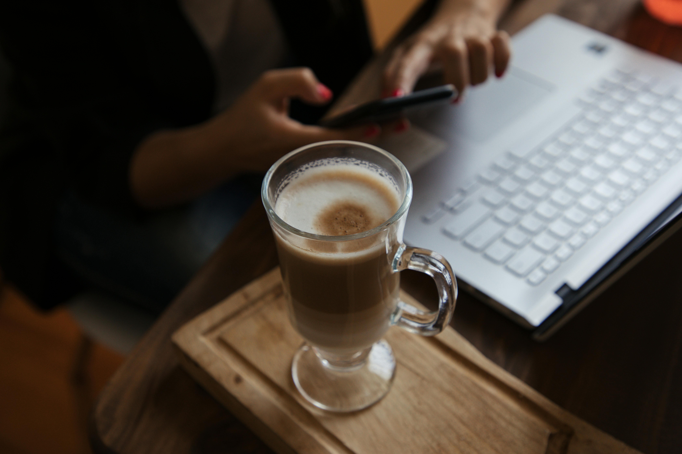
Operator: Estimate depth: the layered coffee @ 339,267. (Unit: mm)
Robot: About 372 millimeters from the camera.
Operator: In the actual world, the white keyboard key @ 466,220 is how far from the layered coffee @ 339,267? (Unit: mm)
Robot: 162 millimeters or so.
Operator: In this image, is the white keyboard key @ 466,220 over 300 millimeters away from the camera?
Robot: yes
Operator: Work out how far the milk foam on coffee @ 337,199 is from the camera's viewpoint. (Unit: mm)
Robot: The milk foam on coffee @ 337,199 sits about 390 millimeters away.
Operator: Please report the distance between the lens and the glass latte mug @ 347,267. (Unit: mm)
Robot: Looks like 373 millimeters.
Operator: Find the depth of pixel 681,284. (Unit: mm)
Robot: Estimated at 467 millimeters.
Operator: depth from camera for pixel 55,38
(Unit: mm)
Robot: I'd say 622 millimeters.
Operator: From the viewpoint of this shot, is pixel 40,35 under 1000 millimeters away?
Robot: yes
